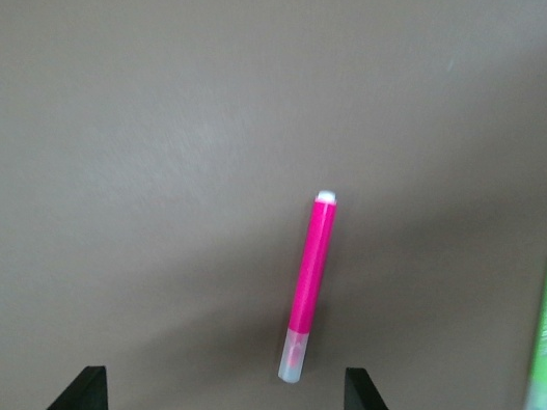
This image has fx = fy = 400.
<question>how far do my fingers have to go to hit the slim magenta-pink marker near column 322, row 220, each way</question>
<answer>Right by 2.2 inches; up by 2.2 inches; forward by 4.4 inches.</answer>
